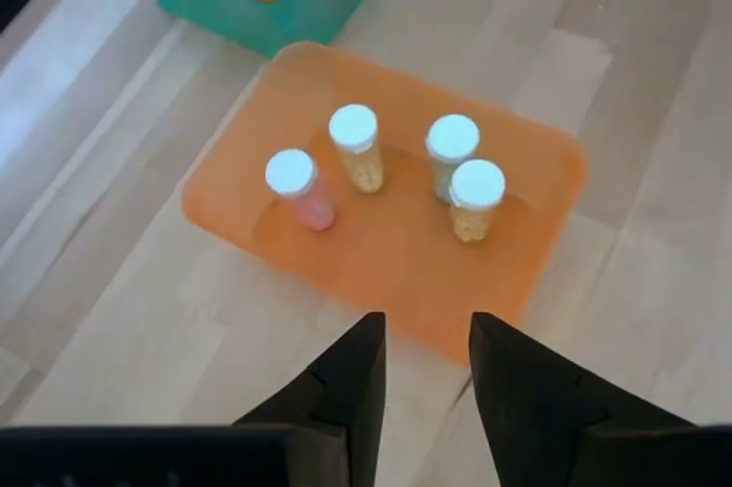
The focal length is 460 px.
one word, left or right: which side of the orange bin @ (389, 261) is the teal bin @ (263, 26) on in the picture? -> Left.
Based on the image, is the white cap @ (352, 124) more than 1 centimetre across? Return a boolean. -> True
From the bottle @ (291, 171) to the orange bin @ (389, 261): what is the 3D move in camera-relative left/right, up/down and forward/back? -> Right by 5.3 centimetres; down by 4.9 centimetres; forward by 4.8 centimetres.
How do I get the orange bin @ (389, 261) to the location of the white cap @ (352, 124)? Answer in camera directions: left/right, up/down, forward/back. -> Left by 2.1 centimetres; up by 7.5 centimetres; back by 4.3 centimetres.
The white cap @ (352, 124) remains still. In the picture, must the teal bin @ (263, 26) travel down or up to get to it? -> Down.
